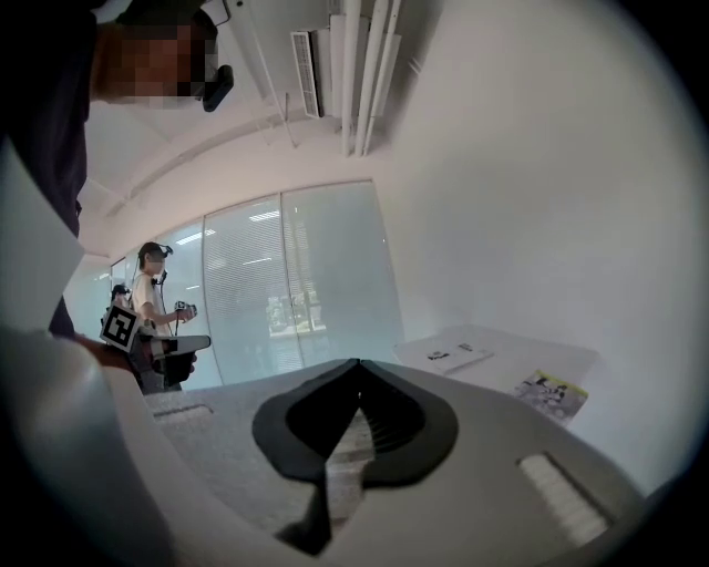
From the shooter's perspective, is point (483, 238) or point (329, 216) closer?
point (483, 238)

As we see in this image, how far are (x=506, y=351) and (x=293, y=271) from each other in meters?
1.59

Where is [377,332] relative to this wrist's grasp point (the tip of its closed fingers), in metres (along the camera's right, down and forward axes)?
(0.194, 0.442, 1.416)

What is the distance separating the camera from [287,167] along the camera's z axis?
59.46 inches

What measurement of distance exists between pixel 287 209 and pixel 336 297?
3.215 ft

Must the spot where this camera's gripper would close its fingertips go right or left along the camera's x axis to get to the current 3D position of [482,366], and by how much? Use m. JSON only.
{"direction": "right", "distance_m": 0.464}

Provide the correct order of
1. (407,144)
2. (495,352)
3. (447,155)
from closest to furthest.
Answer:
1. (495,352)
2. (447,155)
3. (407,144)

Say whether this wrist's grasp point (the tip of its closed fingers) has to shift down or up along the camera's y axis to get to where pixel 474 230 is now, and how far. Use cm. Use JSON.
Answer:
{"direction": "up", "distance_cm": 31.6}

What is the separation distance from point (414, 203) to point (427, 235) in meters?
0.32

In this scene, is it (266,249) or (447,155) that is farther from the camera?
(266,249)

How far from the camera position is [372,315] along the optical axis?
5.005 ft

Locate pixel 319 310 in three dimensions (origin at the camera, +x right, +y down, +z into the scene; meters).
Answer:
(-0.343, 0.280, 1.495)

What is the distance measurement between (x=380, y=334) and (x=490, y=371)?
44.31 inches

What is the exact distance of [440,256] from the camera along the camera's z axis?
1136mm

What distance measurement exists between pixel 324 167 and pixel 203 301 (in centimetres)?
190.4

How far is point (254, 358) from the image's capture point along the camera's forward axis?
1.43m

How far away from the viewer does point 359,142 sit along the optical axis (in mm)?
1383

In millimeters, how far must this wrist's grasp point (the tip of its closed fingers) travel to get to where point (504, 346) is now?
821

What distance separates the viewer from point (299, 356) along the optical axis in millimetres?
1466

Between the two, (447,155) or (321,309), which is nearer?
(447,155)

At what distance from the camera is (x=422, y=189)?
3.823 feet

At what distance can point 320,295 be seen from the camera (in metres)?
1.50

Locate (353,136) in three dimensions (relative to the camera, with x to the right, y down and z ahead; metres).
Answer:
(-0.033, -1.460, 1.401)

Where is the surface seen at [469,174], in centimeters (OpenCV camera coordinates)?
(58.4, -55.1, 69.3)

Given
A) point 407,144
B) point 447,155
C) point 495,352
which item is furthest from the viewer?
point 407,144

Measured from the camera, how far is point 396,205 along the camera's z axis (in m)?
1.56

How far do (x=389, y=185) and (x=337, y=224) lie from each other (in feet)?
2.23
